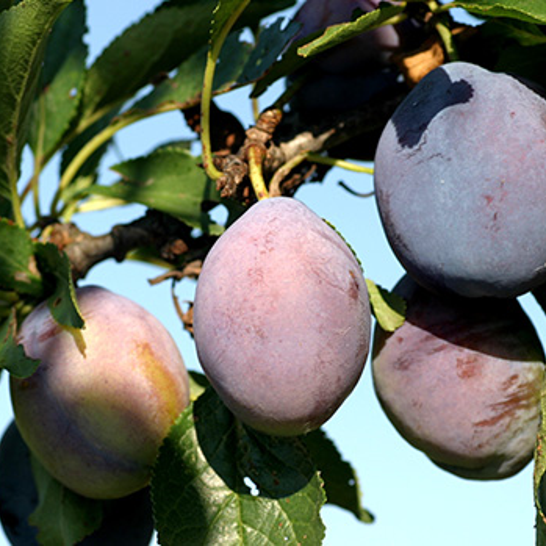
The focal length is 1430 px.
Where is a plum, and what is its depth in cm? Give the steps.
Pixel: (282, 319)
Edge pixels: (276, 197), (288, 435)
Apparent size = sqrt((288 - 276)^2 + (435 - 197)^2) = 238 px
True size: about 5.0 cm
Depth = focal length * true size / apparent size = 1430 * 5.0 / 238 = 30.0 cm
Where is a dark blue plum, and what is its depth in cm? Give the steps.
Pixel: (474, 185)
Edge pixels: (449, 63), (496, 294)
Apparent size = sqrt((496 - 449)^2 + (294 - 63)^2) = 236 px
True size: about 5.2 cm
Depth = focal length * true size / apparent size = 1430 * 5.2 / 236 = 31.5 cm
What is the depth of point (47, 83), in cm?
41.4
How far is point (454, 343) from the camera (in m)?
0.341
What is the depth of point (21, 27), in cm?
33.2
